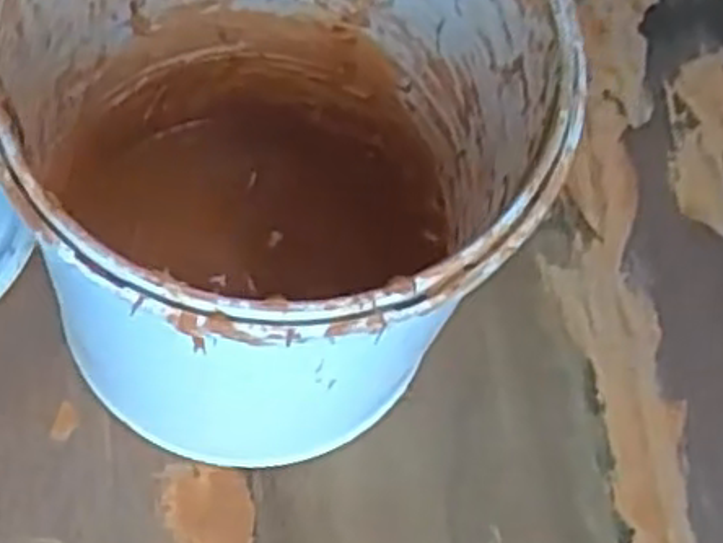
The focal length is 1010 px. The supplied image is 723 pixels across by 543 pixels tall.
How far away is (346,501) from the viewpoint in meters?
0.445

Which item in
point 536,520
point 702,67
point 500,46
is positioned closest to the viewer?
point 500,46

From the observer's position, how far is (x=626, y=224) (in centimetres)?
52.7

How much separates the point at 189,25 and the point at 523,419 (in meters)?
0.228

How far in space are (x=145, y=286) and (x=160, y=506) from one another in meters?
0.194

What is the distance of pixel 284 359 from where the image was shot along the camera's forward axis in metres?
0.439

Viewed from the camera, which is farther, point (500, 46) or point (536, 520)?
point (536, 520)

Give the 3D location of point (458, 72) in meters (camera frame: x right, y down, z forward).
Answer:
(0.034, -0.074, 0.395)

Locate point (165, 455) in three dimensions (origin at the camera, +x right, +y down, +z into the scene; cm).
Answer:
(-8.9, 8.3, 44.0)

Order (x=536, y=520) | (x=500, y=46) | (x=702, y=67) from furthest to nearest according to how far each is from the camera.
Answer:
(x=702, y=67) → (x=536, y=520) → (x=500, y=46)

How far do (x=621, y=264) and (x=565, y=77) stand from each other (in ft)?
0.720

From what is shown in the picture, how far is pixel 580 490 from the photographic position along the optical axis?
1.532 ft

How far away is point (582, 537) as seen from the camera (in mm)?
460

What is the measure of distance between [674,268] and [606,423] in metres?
0.091

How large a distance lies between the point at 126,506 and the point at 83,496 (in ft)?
0.063

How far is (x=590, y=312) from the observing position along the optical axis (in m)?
0.501

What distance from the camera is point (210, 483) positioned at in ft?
1.443

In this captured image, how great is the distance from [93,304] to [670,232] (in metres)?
0.288

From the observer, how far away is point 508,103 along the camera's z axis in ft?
1.214

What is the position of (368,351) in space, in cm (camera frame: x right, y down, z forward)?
(0.1, 3.5, 44.2)

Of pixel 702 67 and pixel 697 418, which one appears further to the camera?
pixel 702 67

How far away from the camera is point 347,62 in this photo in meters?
0.448
